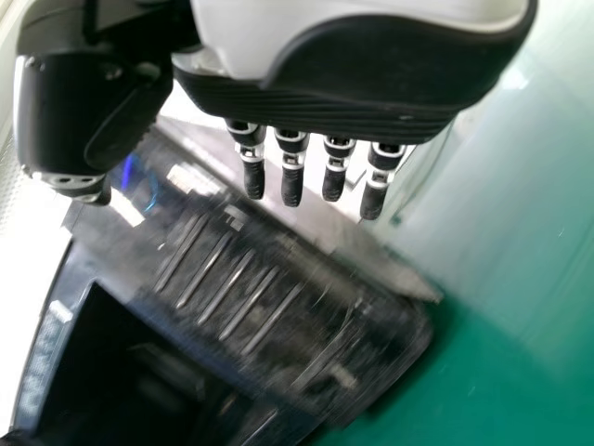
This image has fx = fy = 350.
Depth reading at the point at (349, 370)?
(A) 82 mm
(B) 229 mm
(C) 163 mm
(D) 116 mm
Answer:
(B)
What's the depth to the point at (373, 363)?
(A) 26 mm
(B) 228 mm
(C) 54 mm
(D) 111 mm
Answer:
(B)
Please give distance of the point at (349, 370) from the point at (373, 363).
(A) 67 mm
(B) 18 mm
(C) 34 mm
Answer:
(B)
